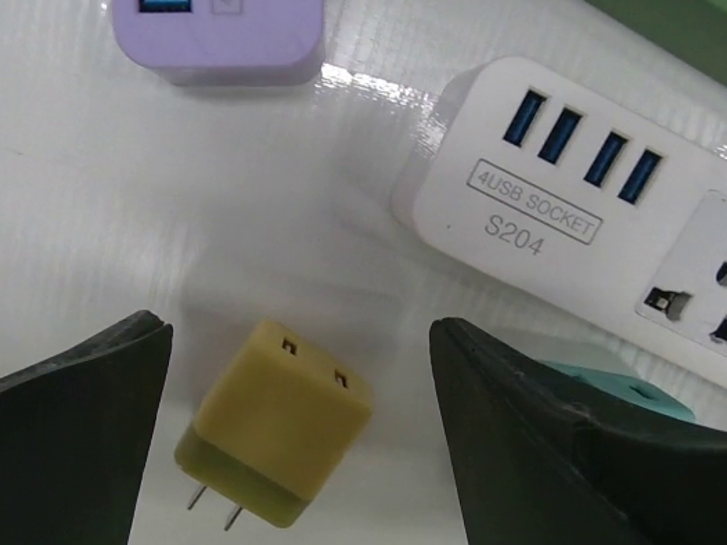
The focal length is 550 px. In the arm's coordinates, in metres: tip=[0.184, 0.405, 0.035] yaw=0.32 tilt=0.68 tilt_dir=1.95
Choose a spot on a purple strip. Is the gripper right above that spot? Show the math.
Purple strip: at (216, 4)
Going straight down, the gripper lands at: (302, 310)
Offset right in the image ≈ -0.018 m
Offset up in the image ≈ 0.080 m
Image right, in the arm's axes = (cos(yaw), sin(yaw)) = (cos(0.32), sin(0.32)) = (0.949, 0.315)
Image up, in the arm's axes = (-sin(yaw), cos(yaw)) = (-0.315, 0.949)
Move = offset right × image right + offset up × image up = -0.018 × (0.949, 0.315) + 0.080 × (-0.315, 0.949) = (-0.042, 0.070) m
Goal = tip + move = (0.184, 0.405) + (-0.042, 0.070) = (0.142, 0.475) m
Distance to move = √((-0.042)² + 0.070²) = 0.082 m
Lined up (within 0.02 m)? 0.082 ≥ 0.02, so no
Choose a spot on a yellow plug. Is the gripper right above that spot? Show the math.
Yellow plug: at (272, 439)
Going straight down, the gripper lands at: (302, 310)
Offset right in the image ≈ -0.007 m
Offset up in the image ≈ -0.029 m
Image right, in the arm's axes = (cos(yaw), sin(yaw)) = (cos(0.32), sin(0.32)) = (0.949, 0.315)
Image up, in the arm's axes = (-sin(yaw), cos(yaw)) = (-0.315, 0.949)
Move = offset right × image right + offset up × image up = -0.007 × (0.949, 0.315) + (-0.029) × (-0.315, 0.949) = (0.002, -0.030) m
Goal = tip + move = (0.184, 0.405) + (0.002, -0.030) = (0.186, 0.375) m
Distance to move = √(0.002² + (-0.030)²) = 0.030 m
Lined up (within 0.02 m)? 0.030 ≥ 0.02, so no
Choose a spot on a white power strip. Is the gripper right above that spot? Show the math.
White power strip: at (589, 224)
Going straight down, the gripper lands at: (302, 310)
Offset right in the image ≈ 0.070 m
Offset up in the image ≈ 0.031 m
Image right, in the arm's axes = (cos(yaw), sin(yaw)) = (cos(0.32), sin(0.32)) = (0.949, 0.315)
Image up, in the arm's axes = (-sin(yaw), cos(yaw)) = (-0.315, 0.949)
Move = offset right × image right + offset up × image up = 0.070 × (0.949, 0.315) + 0.031 × (-0.315, 0.949) = (0.057, 0.051) m
Goal = tip + move = (0.184, 0.405) + (0.057, 0.051) = (0.241, 0.456) m
Distance to move = √(0.057² + 0.051²) = 0.076 m
Lined up (within 0.02 m)? 0.076 ≥ 0.02, so no
